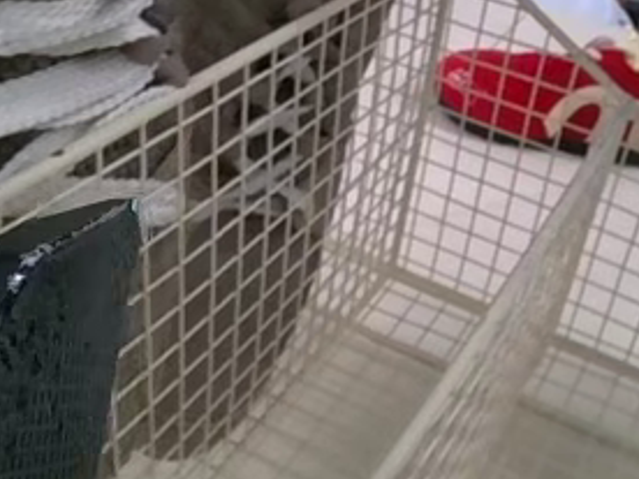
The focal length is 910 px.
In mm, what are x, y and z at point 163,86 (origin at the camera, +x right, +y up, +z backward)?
(-32, 31, -186)

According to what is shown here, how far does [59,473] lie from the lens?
8.1 cm

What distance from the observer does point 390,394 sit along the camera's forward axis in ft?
1.261

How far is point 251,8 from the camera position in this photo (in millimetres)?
234

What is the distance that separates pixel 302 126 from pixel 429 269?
0.161 m

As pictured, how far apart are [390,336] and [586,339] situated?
9.6cm

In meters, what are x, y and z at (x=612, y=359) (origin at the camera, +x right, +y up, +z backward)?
(0.134, -0.055, -0.414)

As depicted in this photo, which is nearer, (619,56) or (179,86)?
(179,86)

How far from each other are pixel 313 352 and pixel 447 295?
65mm

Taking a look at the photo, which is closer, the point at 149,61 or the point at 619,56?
the point at 149,61

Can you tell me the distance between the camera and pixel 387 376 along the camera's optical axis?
15.43 inches

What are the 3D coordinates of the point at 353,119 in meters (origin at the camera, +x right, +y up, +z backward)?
(0.011, 0.039, -0.290)

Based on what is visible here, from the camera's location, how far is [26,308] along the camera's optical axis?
0.074 m

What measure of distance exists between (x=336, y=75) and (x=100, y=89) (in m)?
0.103

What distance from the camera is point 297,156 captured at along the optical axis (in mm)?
275

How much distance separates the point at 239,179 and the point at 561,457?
7.72 inches

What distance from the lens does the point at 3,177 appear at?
162 millimetres

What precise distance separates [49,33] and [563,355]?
1.034 ft

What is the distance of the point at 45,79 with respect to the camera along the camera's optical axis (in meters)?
0.162

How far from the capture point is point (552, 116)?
1.781ft
